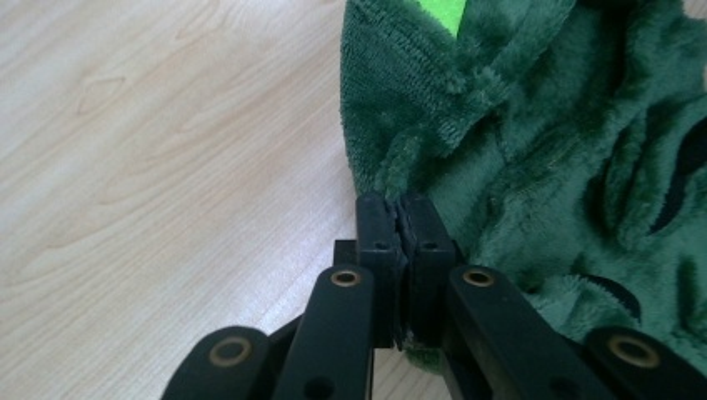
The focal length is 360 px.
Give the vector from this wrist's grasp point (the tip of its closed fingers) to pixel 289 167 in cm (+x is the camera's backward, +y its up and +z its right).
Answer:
(-7.5, 2.5, -4.3)

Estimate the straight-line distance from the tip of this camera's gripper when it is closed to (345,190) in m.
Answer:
0.074

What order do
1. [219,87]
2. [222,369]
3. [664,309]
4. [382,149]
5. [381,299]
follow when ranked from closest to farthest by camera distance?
[222,369] → [381,299] → [382,149] → [664,309] → [219,87]

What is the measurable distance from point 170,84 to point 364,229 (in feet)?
0.573

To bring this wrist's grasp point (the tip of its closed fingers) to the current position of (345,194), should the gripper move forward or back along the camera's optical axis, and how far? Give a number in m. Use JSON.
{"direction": "forward", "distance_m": 0.071}

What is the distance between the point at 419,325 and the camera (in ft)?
0.265

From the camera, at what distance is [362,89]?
0.339 feet

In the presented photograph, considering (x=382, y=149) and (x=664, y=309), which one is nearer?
(x=382, y=149)

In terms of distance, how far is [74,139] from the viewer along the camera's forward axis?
7.59 inches

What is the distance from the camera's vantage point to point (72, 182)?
0.186m

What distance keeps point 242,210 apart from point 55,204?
0.312ft

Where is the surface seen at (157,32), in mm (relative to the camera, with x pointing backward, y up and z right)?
(-215, 100, -117)

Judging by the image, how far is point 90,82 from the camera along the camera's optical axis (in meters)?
0.204

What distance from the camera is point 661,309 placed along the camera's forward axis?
16.2cm

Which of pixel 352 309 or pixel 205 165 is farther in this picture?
pixel 205 165

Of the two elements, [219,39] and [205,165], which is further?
[219,39]

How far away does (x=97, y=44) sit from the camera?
21.2cm

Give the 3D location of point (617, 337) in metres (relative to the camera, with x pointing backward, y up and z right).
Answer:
(-0.056, -0.021, 0.041)

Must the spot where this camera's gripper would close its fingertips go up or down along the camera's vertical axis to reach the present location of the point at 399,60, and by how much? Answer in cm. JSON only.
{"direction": "up", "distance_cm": 4.4}

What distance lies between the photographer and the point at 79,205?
0.596ft

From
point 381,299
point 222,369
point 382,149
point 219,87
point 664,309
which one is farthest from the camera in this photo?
point 219,87

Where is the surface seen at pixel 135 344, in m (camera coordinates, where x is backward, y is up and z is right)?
(-0.163, -0.065, -0.099)

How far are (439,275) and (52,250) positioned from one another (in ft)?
0.630

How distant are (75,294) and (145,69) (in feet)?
0.414

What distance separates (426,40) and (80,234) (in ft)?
0.607

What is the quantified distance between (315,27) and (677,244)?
21.6 cm

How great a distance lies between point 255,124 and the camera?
0.197 meters
